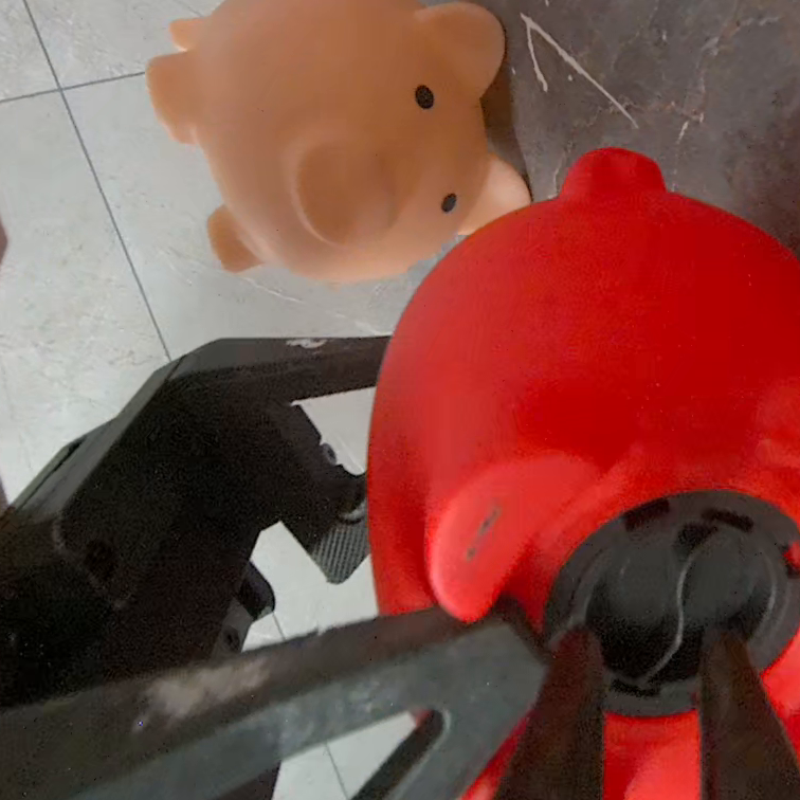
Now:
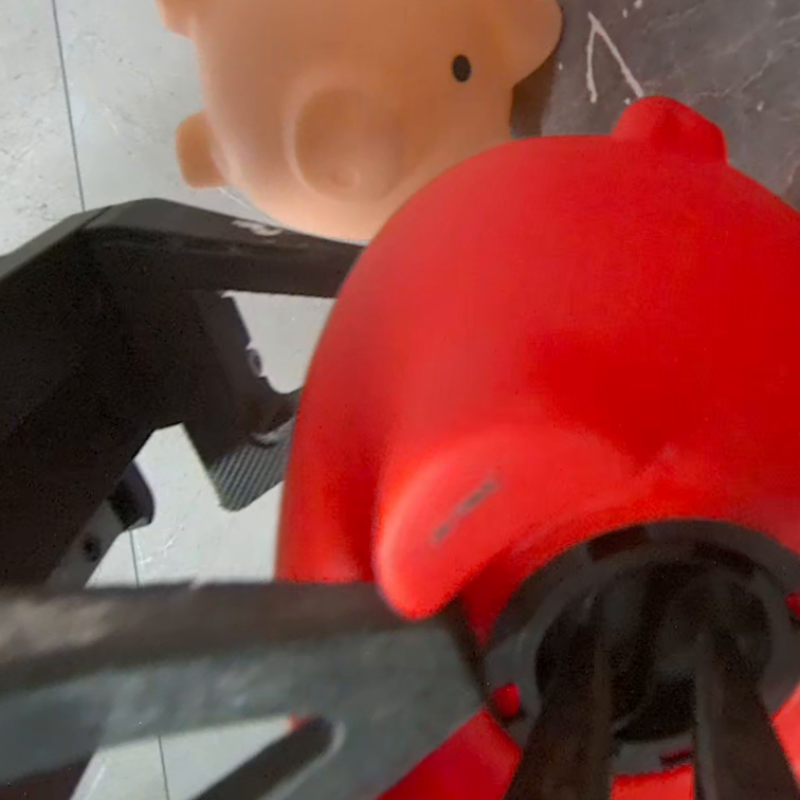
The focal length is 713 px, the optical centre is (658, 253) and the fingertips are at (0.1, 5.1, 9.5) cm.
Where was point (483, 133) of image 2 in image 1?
[461, 149]
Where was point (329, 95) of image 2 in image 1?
[316, 154]
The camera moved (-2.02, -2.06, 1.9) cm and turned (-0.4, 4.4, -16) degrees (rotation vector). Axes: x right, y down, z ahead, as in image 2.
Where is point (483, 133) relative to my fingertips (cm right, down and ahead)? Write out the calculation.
In image 1: (461, 149)
Lens distortion: small
Corrected for the turn = (461, 149) rotated by (0.4, -4.4, 16) degrees = (439, 82)
Shift in y = 82 - 133 = -51 px
Pixels from centre = 82 - 253 = -171 px
Depth = (focal length · move down - pixels from centre · move ahead) / shift = (713 · (-2.06) - (-171) · 1.9) / (-51) = (-1468.78 - (-324.9)) / (-51) = -1143.88 / (-51) = 22.4 cm
Right of the camera ≈ -5.5 cm
Down from the camera ≈ -3.5 cm
Offset = (right, down, depth) - fingertips = (-5.5, -3.5, 22.4) - (0.1, 5.1, 9.5) = (-5.6, -8.6, 12.9) cm
Between the fingers? no
